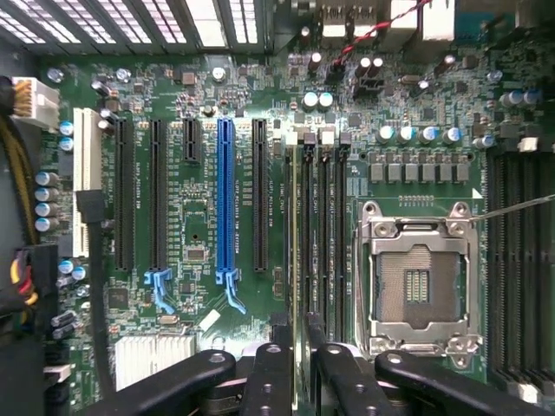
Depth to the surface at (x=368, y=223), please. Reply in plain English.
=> The picture puts the surface at (x=368, y=223) at a depth of 20.8cm.
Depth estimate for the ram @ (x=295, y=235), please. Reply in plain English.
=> The camera is separated from the ram @ (x=295, y=235) by 20.5cm.
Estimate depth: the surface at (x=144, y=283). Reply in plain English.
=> The surface at (x=144, y=283) has a depth from the camera of 20.9cm.
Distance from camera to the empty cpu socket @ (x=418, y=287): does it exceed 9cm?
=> yes
